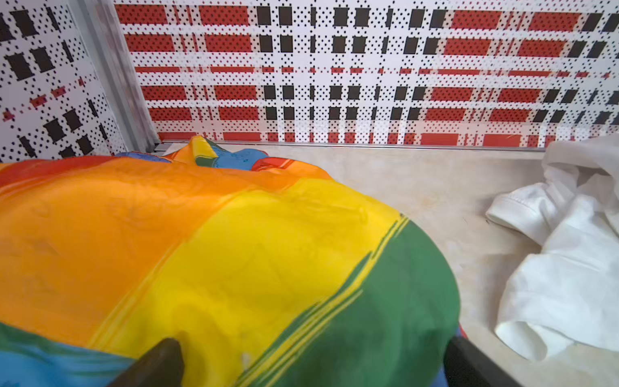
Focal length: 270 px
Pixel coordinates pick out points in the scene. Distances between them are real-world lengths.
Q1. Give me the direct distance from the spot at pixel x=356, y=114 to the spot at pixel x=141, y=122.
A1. around 366 mm

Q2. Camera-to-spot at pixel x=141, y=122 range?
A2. around 457 mm

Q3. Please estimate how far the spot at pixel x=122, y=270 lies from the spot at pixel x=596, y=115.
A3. around 713 mm

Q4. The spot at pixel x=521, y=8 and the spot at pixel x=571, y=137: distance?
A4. around 262 mm

